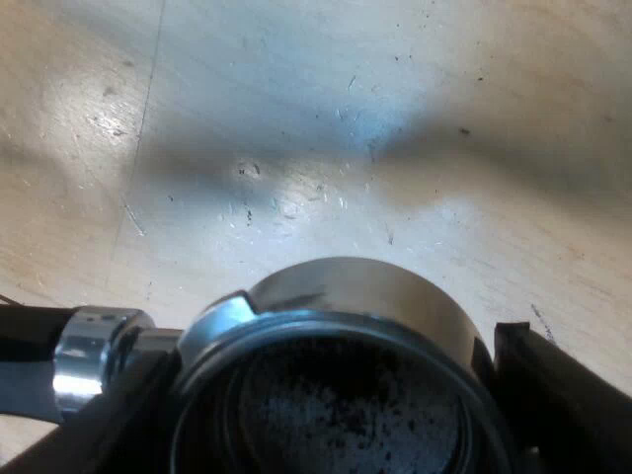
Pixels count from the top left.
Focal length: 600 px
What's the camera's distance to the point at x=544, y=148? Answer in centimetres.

Approximately 26 centimetres.

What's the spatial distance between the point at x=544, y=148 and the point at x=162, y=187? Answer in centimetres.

Close to 18 centimetres.

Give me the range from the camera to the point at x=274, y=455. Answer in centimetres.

Roughly 12 centimetres from the viewpoint.

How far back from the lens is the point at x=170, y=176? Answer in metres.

Around 0.30 metres.

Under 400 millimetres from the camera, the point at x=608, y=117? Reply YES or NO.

YES

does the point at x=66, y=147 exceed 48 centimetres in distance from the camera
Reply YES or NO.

NO

